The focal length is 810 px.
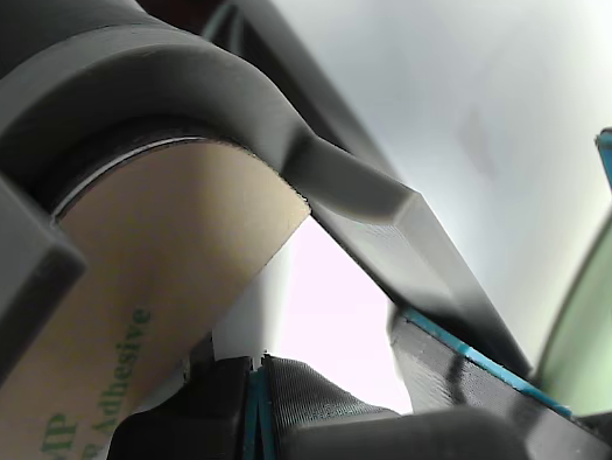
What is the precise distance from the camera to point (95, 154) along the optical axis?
0.096m

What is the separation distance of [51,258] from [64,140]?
0.99 inches

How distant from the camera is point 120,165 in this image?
9.5cm

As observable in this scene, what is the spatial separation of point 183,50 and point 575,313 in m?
0.484

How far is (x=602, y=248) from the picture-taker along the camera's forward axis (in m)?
0.530

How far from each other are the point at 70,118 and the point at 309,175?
0.136ft

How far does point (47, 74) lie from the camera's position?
9.3cm

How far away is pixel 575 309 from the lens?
534 mm

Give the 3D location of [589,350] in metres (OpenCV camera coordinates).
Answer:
(0.198, 0.085, 0.529)

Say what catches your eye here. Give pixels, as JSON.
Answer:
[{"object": "protective film", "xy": [121, 315]}]

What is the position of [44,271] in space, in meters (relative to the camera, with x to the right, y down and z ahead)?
(-0.026, 0.004, 0.075)

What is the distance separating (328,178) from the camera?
12.2 cm

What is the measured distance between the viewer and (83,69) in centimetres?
9.4

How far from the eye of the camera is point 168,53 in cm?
10.0
